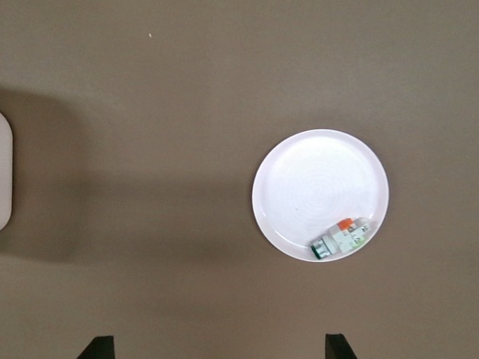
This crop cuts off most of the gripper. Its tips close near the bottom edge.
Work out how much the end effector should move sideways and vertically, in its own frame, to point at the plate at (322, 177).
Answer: right 124 mm; up 68 mm
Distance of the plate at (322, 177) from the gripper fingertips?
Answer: 372 mm
